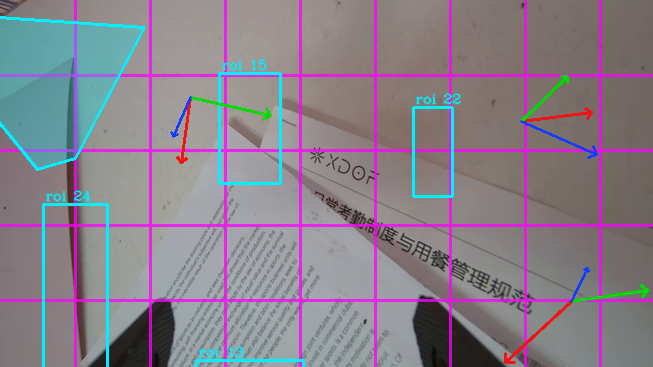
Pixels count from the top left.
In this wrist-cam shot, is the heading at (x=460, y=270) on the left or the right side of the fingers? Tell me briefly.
Hmm, right.
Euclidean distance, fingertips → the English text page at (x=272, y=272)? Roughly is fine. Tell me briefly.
About 10 cm.
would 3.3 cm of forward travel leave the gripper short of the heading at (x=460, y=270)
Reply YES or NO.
YES.
